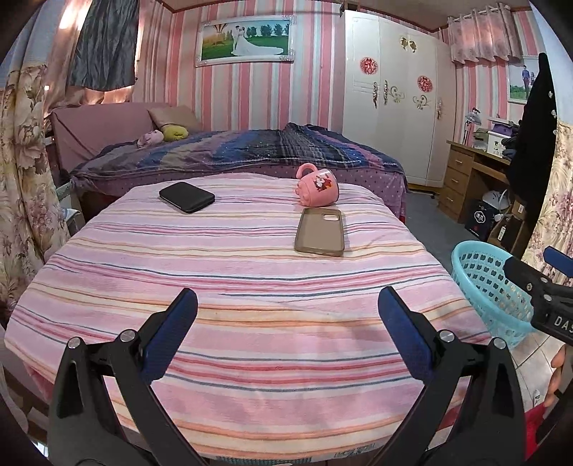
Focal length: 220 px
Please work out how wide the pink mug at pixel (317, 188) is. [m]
about 0.084 m
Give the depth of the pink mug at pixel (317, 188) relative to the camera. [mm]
about 437 mm
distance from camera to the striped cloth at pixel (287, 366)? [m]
about 0.165 m
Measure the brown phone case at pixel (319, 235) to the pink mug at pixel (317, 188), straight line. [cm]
about 11.9 cm
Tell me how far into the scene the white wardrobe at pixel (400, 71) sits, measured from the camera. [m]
about 1.804 m
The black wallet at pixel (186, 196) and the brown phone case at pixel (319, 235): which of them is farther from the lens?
the black wallet
